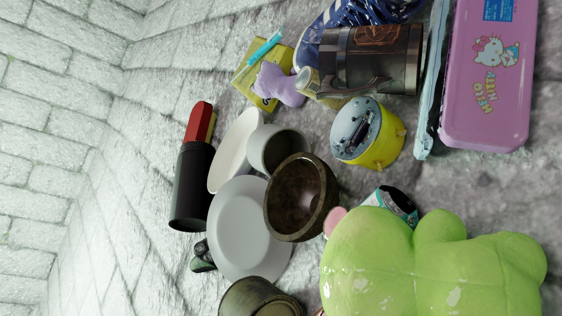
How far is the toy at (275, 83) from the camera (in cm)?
68.4
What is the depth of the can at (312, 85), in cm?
57.1
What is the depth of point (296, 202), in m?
0.517
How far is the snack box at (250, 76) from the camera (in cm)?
79.0
